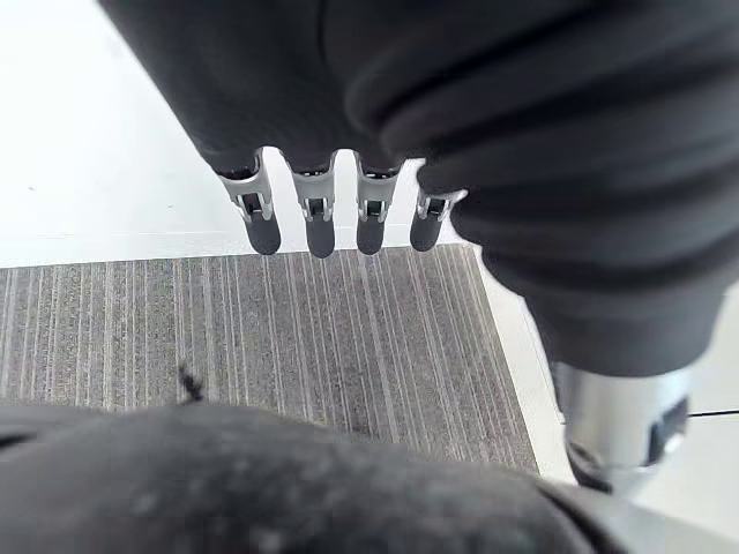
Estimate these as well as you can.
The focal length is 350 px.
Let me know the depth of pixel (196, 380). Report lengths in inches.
23.5
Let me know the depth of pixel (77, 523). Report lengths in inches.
2.3
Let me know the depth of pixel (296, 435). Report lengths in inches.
3.2
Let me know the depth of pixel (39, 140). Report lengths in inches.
13.6
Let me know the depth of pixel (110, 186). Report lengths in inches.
17.1
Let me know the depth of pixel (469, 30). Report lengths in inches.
1.8
